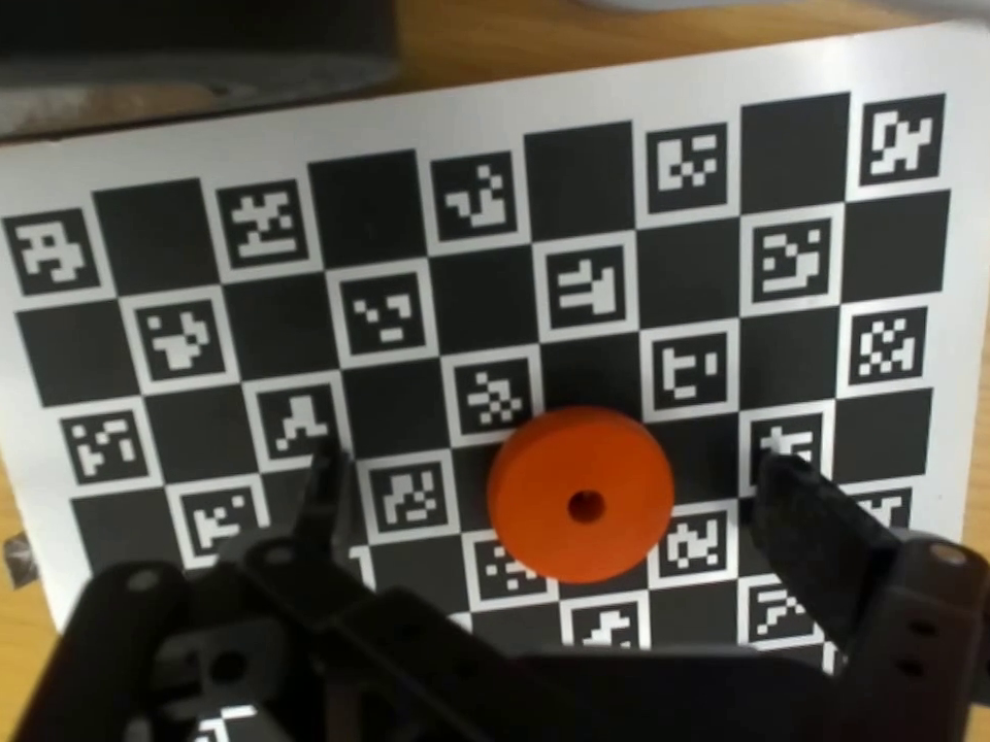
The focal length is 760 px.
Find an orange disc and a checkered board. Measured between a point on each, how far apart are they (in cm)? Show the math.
Orange disc: pixel (582, 496), depth ≈ 15.8 cm
Checkered board: pixel (390, 403), depth ≈ 15.3 cm
Gap across the image ≈ 4.5 cm
Depth gap = 15.8 - 15.3 = 0.5 cm
Straight-line distance = √(gap across the image² + depth gap²) = √(4.5² + 0.5²) = 4.5 cm
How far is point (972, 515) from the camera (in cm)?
17.1
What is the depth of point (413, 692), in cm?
8.1
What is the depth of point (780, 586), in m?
0.169
